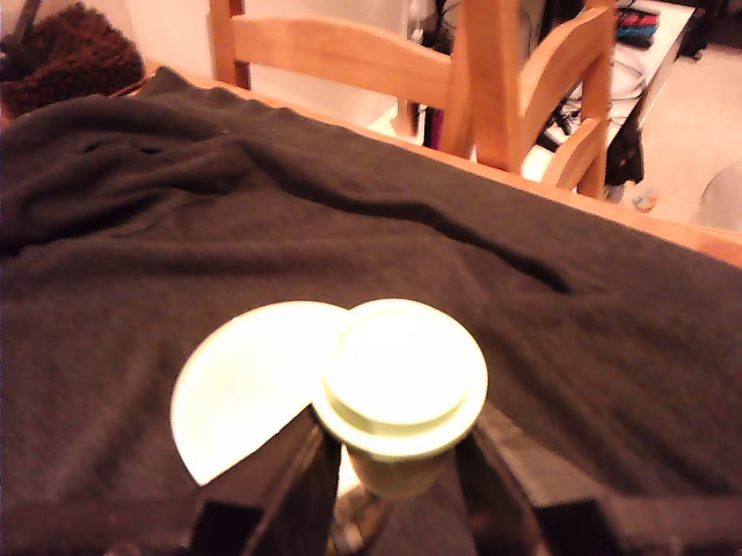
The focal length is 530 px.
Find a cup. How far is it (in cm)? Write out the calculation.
Location: (402, 387)
Edge pixels: (326, 368), (470, 428)
Span in the image = √((470 − 326)² + (428 − 368)²) = 156 px
Physical span ≈ 2.9 cm
Depth = focal length × physical span ÷ span in the image = 530 × 2.9 ÷ 156 = 9.9 cm
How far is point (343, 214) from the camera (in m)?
0.392
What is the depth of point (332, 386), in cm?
9.9
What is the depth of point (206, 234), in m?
0.382
